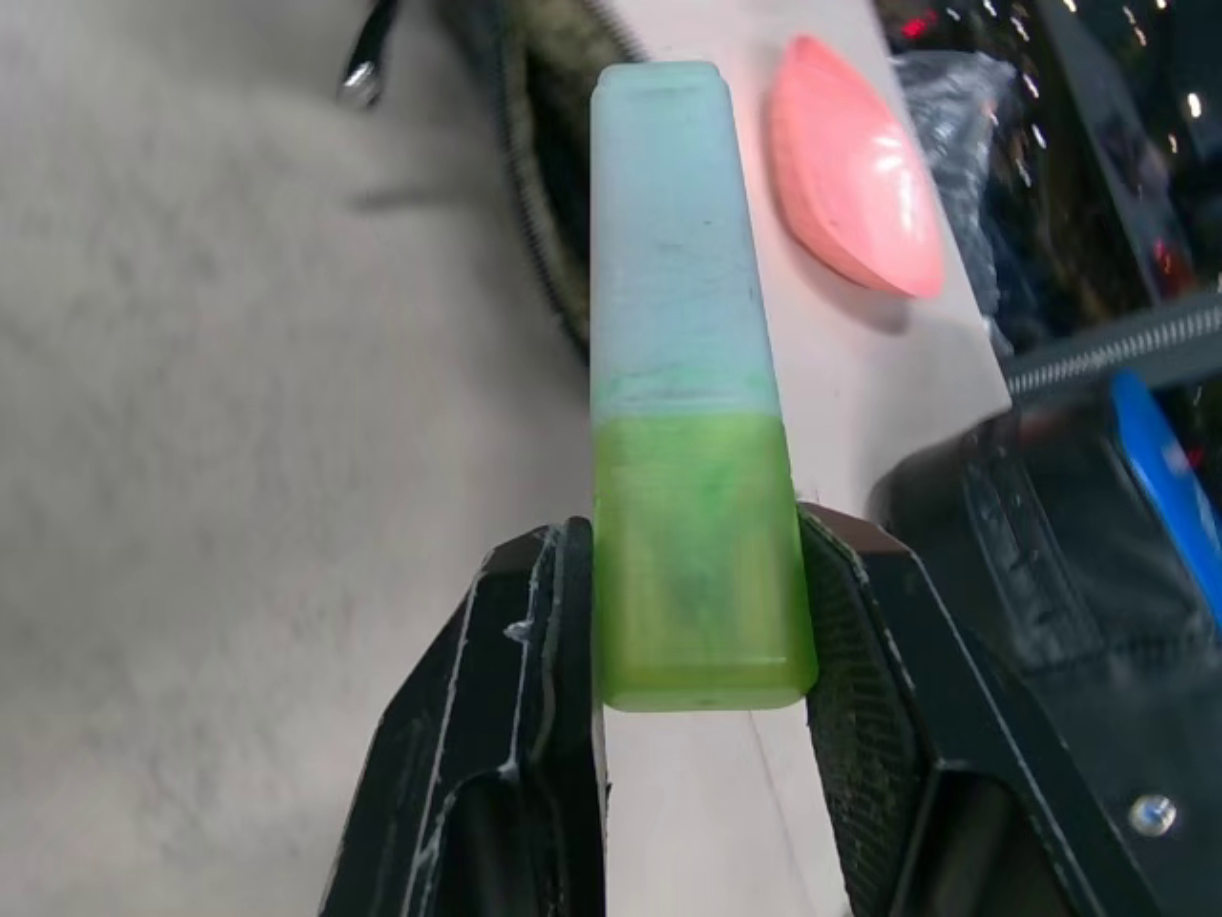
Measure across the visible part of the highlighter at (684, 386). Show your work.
True size ~ 2.5 cm
Endpoints: (590, 389), (777, 384)
Apparent size = sqrt((777 - 590)**2 + (389 - 384)**2) = 187 px
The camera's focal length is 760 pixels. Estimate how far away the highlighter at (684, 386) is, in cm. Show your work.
Distance from the camera = focal length * true size / apparent size = 760 * 2.5 / 187 = 10.2 cm
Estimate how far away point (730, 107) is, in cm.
13.4
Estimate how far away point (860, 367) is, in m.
0.414
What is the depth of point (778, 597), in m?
0.084
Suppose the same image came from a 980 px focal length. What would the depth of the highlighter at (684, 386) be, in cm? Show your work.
Distance from the camera = focal length * true size / apparent size = 980 * 2.5 / 187 = 13.1 cm
